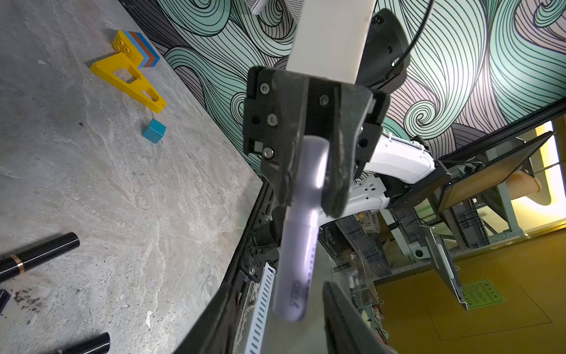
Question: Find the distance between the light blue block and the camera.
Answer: roughly 0.403 metres

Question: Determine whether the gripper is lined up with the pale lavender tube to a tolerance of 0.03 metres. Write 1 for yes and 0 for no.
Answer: 1

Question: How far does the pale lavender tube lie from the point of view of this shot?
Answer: roughly 0.096 metres

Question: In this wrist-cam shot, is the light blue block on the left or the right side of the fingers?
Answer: left

